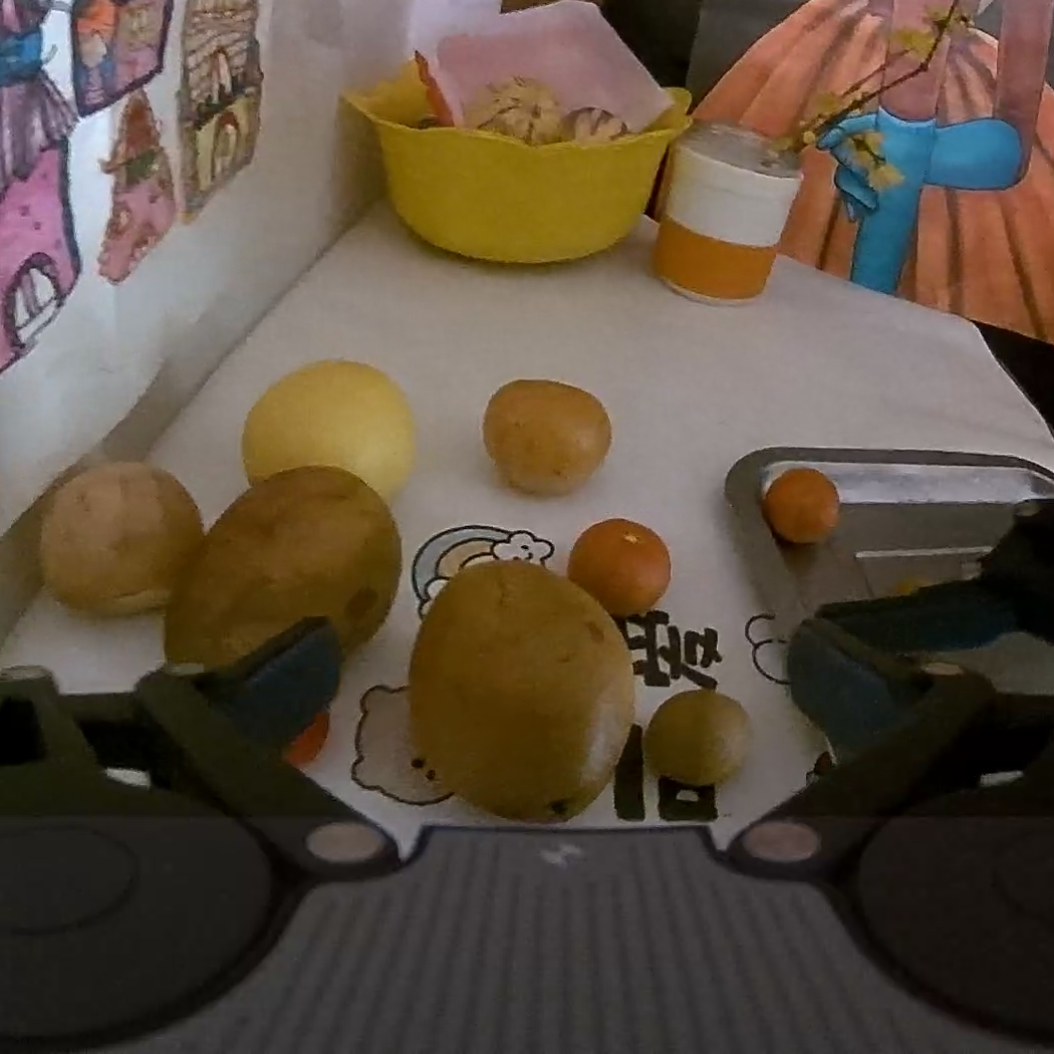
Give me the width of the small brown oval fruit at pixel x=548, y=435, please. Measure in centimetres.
4.7
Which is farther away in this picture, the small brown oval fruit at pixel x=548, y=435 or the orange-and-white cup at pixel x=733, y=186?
orange-and-white cup
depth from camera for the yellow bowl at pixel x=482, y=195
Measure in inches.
15.5
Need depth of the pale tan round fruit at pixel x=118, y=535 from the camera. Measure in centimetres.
17.2
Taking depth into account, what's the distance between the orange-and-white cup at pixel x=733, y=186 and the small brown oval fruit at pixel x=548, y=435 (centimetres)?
24.0
